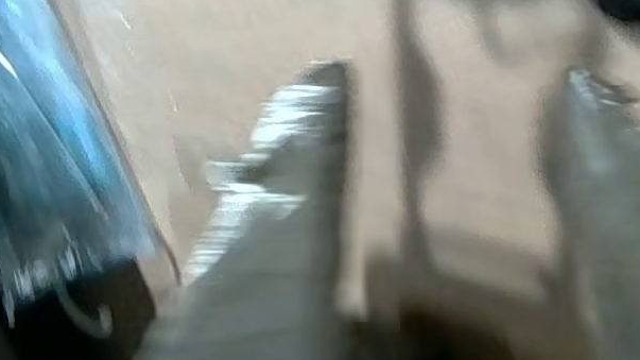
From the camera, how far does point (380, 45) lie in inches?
14.66

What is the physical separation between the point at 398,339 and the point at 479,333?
2.06 inches

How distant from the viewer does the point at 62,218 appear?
61.1 cm

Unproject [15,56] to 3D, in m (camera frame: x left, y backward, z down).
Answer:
(0.235, -0.555, -0.097)

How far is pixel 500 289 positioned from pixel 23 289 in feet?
1.393

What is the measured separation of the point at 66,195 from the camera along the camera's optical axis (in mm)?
605

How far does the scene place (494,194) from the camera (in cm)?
37.6

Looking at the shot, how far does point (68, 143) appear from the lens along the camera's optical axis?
58.8 cm

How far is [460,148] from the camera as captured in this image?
374 mm

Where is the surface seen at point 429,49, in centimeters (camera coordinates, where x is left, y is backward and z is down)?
(-5.8, -35.4, -6.9)

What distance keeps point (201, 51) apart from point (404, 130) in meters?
0.163

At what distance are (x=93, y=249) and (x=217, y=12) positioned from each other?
11.08 inches

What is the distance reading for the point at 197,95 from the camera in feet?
1.632

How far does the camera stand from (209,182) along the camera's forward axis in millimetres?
546

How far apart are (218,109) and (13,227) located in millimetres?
238

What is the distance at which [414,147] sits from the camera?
1.293 ft

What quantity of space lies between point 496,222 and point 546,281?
0.044 m

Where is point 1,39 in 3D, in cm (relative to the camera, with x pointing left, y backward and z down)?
(24.3, -54.9, -10.9)
